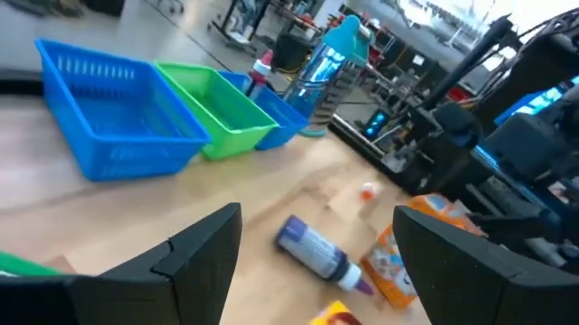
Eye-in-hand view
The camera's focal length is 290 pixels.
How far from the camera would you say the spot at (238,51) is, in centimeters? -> 320.4 cm.
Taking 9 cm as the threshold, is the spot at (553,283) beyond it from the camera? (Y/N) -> N.
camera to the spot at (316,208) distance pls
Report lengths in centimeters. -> 48.3 cm.
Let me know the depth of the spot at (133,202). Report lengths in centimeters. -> 31.4 cm.
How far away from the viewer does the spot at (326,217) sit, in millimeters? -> 479 mm.
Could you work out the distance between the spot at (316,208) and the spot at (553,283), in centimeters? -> 43.2 cm.
